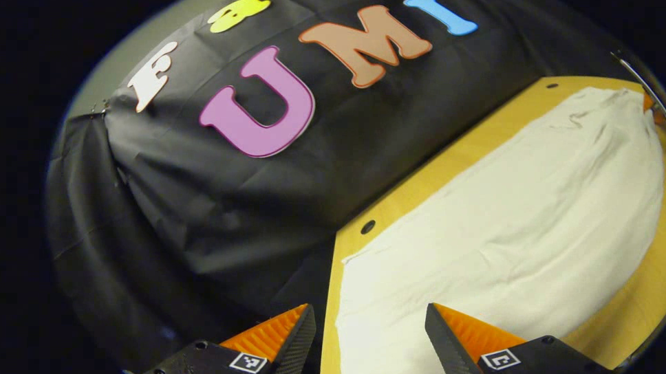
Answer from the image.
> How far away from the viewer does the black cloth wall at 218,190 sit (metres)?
Approximately 0.606 metres.
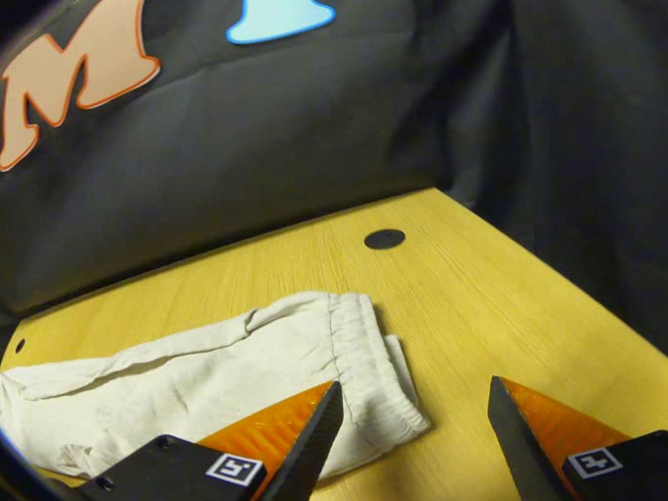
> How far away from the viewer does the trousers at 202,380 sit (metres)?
Approximately 0.229 metres.
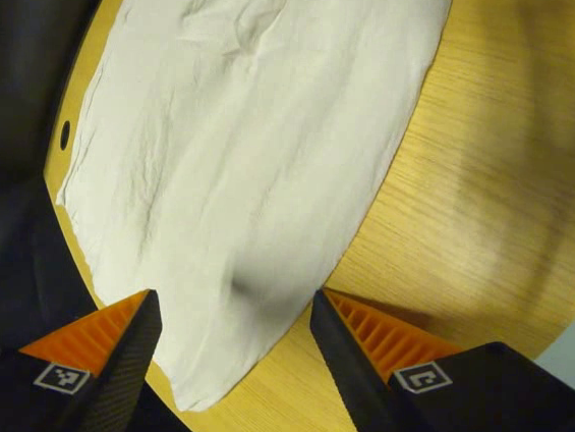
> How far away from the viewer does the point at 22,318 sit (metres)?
Approximately 0.515 metres.
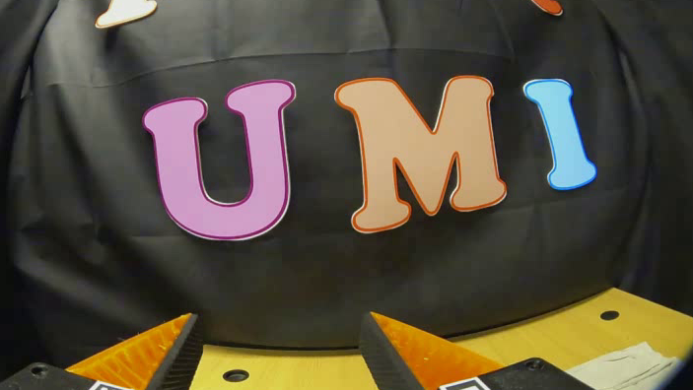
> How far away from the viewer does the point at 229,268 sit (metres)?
Approximately 0.553 metres.
